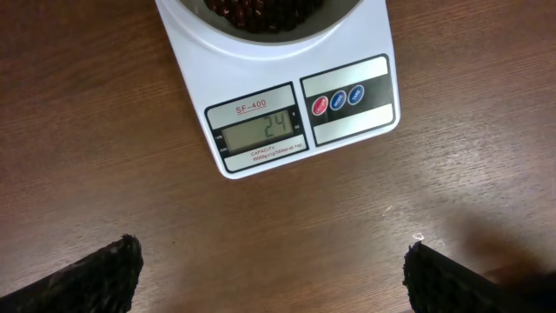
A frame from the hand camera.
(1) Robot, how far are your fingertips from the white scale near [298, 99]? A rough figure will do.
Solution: about 0.14 meters
